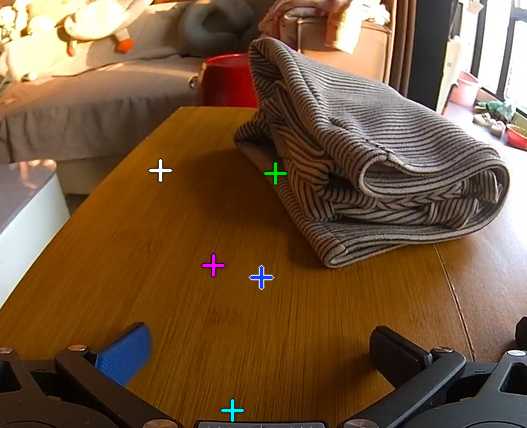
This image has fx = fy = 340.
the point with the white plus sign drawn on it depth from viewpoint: 298 millimetres
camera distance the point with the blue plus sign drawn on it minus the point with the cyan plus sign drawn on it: 67 millimetres
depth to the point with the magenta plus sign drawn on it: 197 millimetres
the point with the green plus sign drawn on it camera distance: 264 millimetres
